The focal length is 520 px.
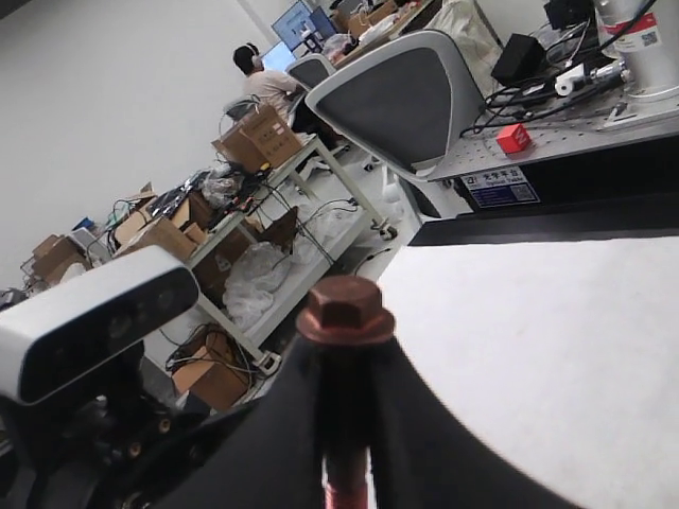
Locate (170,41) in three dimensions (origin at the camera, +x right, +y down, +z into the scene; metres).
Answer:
(-1.534, -1.664, 4.579)

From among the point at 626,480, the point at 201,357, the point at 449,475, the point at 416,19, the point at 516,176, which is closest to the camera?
the point at 449,475

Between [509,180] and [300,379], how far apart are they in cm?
75.3

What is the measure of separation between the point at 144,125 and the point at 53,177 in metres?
0.827

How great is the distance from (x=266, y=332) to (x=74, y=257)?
1.913 metres

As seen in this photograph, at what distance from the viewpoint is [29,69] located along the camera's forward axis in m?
4.111

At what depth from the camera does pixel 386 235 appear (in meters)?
3.086

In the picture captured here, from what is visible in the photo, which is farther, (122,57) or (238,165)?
(122,57)

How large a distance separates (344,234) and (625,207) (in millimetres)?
2443

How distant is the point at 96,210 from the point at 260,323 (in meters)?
2.256

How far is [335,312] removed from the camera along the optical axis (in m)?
0.102

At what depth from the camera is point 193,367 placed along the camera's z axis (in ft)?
8.771

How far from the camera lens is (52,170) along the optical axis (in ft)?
13.703

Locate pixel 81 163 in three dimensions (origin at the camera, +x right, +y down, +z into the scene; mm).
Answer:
(-2152, -557, 4263)

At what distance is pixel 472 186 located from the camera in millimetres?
870

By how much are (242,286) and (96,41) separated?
2733 millimetres

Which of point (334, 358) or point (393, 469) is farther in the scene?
point (334, 358)

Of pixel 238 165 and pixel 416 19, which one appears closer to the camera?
pixel 238 165

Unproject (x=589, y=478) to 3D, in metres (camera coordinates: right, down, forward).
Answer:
(0.188, 0.190, 0.405)

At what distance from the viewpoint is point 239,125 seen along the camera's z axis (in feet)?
9.396

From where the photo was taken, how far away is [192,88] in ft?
15.269

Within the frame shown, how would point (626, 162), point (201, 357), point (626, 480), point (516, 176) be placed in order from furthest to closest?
1. point (201, 357)
2. point (516, 176)
3. point (626, 162)
4. point (626, 480)

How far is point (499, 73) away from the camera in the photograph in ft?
3.066
